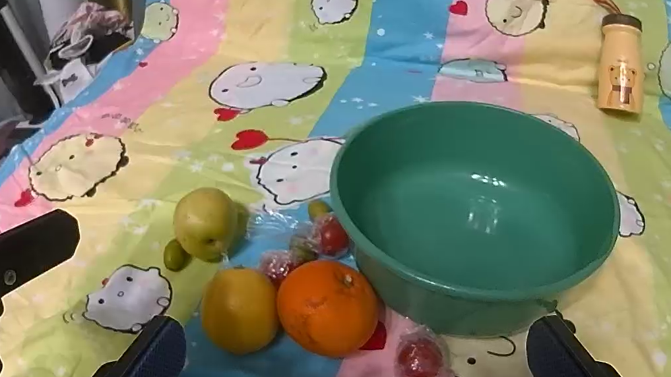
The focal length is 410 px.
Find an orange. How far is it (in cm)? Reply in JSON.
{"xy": [325, 304], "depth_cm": 22.9}
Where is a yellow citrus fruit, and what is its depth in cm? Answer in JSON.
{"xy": [237, 313], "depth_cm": 23.7}
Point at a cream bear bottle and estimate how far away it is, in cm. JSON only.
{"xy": [622, 30], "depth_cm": 43.6}
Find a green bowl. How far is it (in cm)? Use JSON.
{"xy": [472, 211], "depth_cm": 35.2}
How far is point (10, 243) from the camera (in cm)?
9.2
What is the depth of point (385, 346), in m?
0.261
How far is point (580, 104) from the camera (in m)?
0.499
